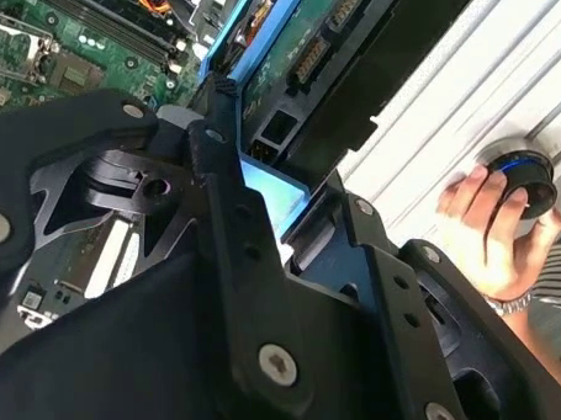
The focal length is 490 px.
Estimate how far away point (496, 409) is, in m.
0.087
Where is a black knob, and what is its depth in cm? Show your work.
Position in the image: (525, 168)
Edge pixels: (512, 151), (540, 214)
Size in pixels = sqrt((540 - 512)**2 + (214 - 151)**2) = 69 px
Real size ~ 6.1 cm
Distance = focal length * real size / size in pixels = 490 * 6.1 / 69 = 43.3 cm
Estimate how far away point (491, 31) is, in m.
0.411
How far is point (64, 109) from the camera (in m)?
0.098
